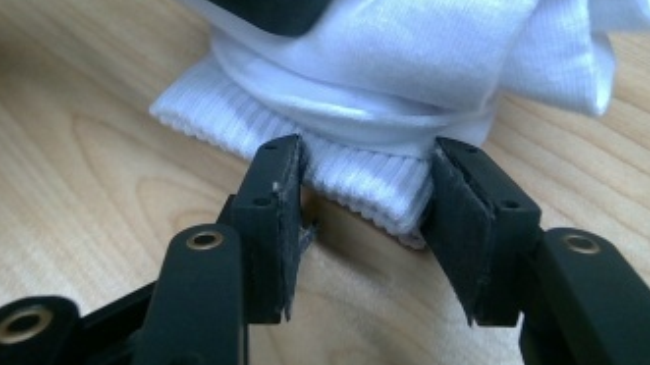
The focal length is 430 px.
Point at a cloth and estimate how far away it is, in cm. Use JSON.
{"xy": [468, 16], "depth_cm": 6.9}
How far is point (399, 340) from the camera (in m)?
0.10
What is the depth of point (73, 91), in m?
0.13
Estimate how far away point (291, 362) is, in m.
0.09
